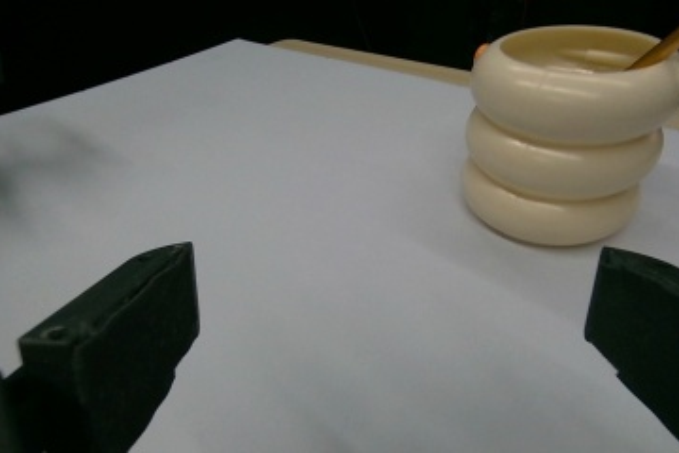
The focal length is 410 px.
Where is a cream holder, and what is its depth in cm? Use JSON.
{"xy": [572, 114], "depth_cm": 18.6}
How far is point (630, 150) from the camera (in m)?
0.198
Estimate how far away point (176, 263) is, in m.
0.080
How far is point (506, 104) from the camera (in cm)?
20.1
